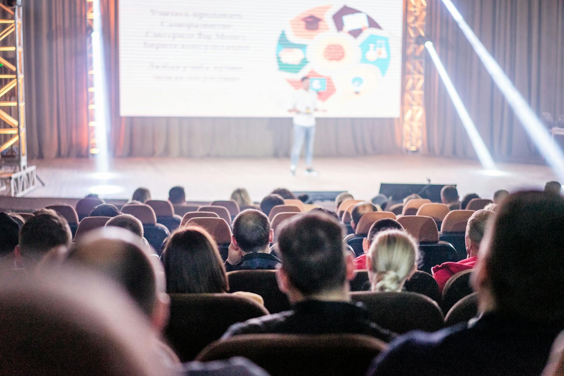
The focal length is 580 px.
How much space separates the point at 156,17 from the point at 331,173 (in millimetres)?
3839

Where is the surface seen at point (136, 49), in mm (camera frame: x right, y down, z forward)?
(-2395, -2280, 9531)

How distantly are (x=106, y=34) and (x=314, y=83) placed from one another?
12.3 ft

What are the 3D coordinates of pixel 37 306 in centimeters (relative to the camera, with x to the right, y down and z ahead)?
(-28, 14, 67)

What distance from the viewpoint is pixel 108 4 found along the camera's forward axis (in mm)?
10148

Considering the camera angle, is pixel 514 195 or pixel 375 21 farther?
pixel 375 21

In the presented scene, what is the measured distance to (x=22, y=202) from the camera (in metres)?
5.70

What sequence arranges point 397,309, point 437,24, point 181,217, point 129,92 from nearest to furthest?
point 397,309 → point 181,217 → point 129,92 → point 437,24

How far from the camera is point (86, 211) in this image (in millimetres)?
4598

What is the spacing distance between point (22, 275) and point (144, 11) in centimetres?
916

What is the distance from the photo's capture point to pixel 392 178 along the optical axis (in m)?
8.52

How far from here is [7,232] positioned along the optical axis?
2574 millimetres

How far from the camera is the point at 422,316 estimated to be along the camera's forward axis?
1656 millimetres

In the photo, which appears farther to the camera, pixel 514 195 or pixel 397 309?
pixel 397 309

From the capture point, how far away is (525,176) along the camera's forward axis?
907 centimetres

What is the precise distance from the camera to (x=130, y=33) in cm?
950

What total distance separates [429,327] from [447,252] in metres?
1.66

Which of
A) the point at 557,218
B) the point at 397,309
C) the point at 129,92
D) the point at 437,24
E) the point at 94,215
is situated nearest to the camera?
the point at 557,218

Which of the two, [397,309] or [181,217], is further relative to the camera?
[181,217]

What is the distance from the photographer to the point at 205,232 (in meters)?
1.76

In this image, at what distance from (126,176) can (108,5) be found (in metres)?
3.66

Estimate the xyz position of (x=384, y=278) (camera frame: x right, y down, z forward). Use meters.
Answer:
(0.34, 0.30, 1.92)

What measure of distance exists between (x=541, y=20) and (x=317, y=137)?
5.14 metres
